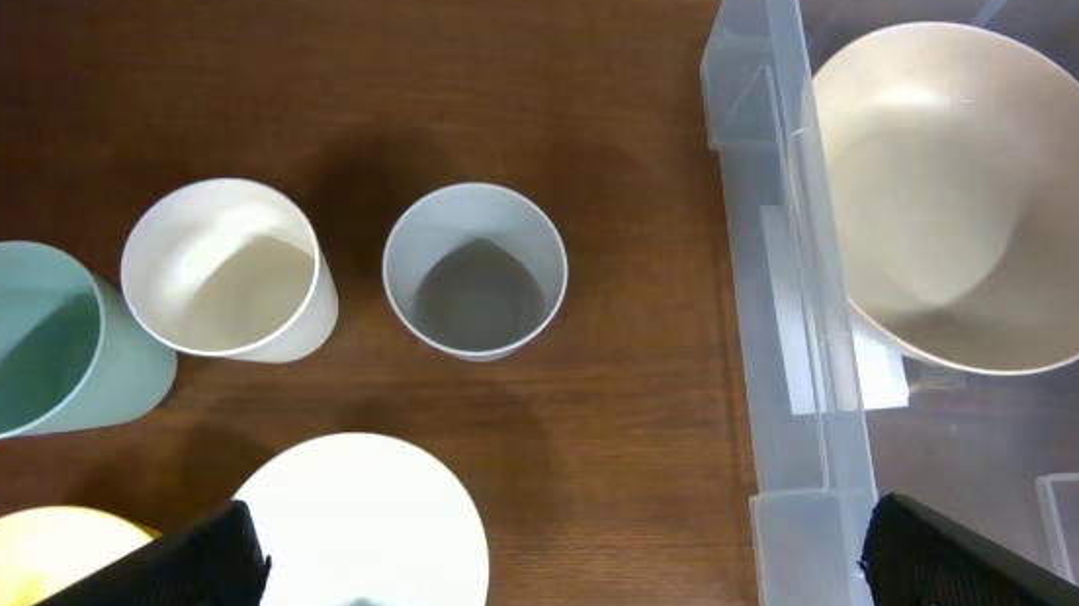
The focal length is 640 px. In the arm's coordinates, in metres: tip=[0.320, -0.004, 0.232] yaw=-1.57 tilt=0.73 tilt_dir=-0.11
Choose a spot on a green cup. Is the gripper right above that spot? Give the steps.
Green cup: at (57, 366)
Where the gripper would land: (522, 498)
Error right in the image ≈ -0.231 m
Error up in the image ≈ 0.059 m
Image right, in the arm's axes = (cos(yaw), sin(yaw)) = (cos(-1.57), sin(-1.57)) = (0.001, -1.000)
Image up, in the arm's axes = (-sin(yaw), cos(yaw)) = (1.000, 0.001)
Move = error right × image right + error up × image up = -0.231 × (0.001, -1.000) + 0.059 × (1.000, 0.001) = (0.059, 0.231) m
Target = tip + move = (0.320, -0.004) + (0.059, 0.231) = (0.379, 0.227) m
Distance to move = √(0.059² + 0.231²) = 0.238 m
Lined up (within 0.02 m)? 0.238 ≥ 0.02, so no
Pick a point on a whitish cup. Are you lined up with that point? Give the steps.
Whitish cup: at (227, 286)
Where the gripper would land: (522, 498)
Error right in the image ≈ -0.154 m
Error up in the image ≈ 0.102 m
Image right, in the arm's axes = (cos(yaw), sin(yaw)) = (cos(-1.57), sin(-1.57)) = (0.001, -1.000)
Image up, in the arm's axes = (-sin(yaw), cos(yaw)) = (1.000, 0.001)
Move = error right × image right + error up × image up = -0.154 × (0.001, -1.000) + 0.102 × (1.000, 0.001) = (0.102, 0.154) m
Target = tip + move = (0.320, -0.004) + (0.102, 0.154) = (0.422, 0.150) m
Distance to move = √(0.102² + 0.154²) = 0.185 m
Lined up (within 0.02 m)? 0.185 ≥ 0.02, so no
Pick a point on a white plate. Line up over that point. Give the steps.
White plate: at (370, 532)
Where the gripper would land: (522, 498)
Error right in the image ≈ -0.075 m
Error up in the image ≈ -0.017 m
Image right, in the arm's axes = (cos(yaw), sin(yaw)) = (cos(-1.57), sin(-1.57)) = (0.001, -1.000)
Image up, in the arm's axes = (-sin(yaw), cos(yaw)) = (1.000, 0.001)
Move = error right × image right + error up × image up = -0.075 × (0.001, -1.000) + (-0.017) × (1.000, 0.001) = (-0.017, 0.075) m
Target = tip + move = (0.320, -0.004) + (-0.017, 0.075) = (0.303, 0.071) m
Distance to move = √((-0.017)² + 0.075²) = 0.077 m
Lined up already (within 0.02 m)? 0.077 ≥ 0.02, so no
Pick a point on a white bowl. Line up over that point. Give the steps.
White bowl: at (992, 210)
Where the gripper would land: (522, 498)
Error right in the image ≈ 0.272 m
Error up in the image ≈ 0.166 m
Image right, in the arm's axes = (cos(yaw), sin(yaw)) = (cos(-1.57), sin(-1.57)) = (0.001, -1.000)
Image up, in the arm's axes = (-sin(yaw), cos(yaw)) = (1.000, 0.001)
Move = error right × image right + error up × image up = 0.272 × (0.001, -1.000) + 0.166 × (1.000, 0.001) = (0.166, -0.272) m
Target = tip + move = (0.320, -0.004) + (0.166, -0.272) = (0.486, -0.276) m
Distance to move = √(0.166² + (-0.272)²) = 0.319 m
Lined up already (within 0.02 m)? 0.319 ≥ 0.02, so no
